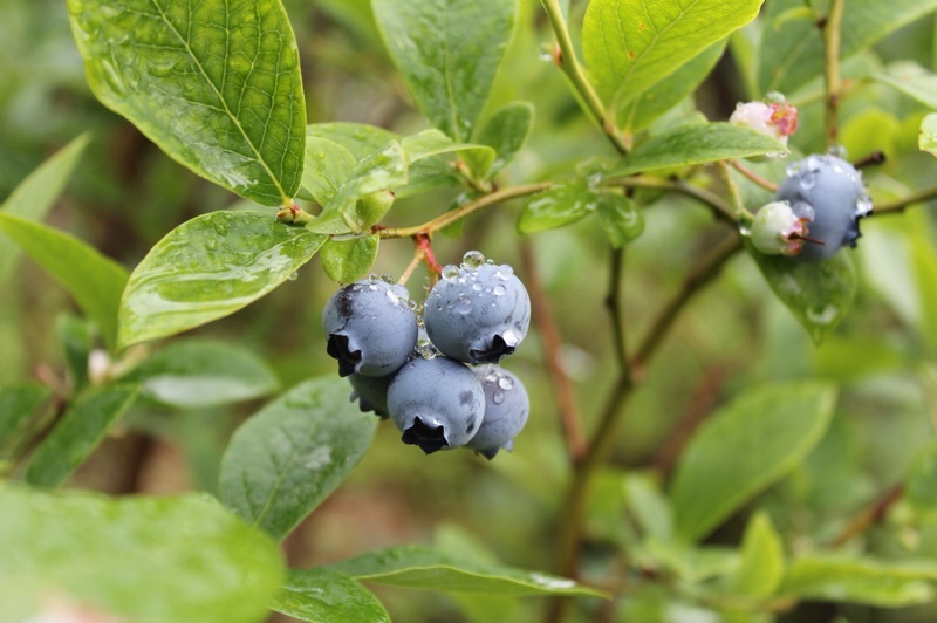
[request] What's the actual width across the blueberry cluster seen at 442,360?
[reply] 0.027 m
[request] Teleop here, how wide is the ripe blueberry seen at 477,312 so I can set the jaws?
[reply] 0.015 m
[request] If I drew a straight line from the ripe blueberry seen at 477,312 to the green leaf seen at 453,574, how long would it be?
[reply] 0.039 m
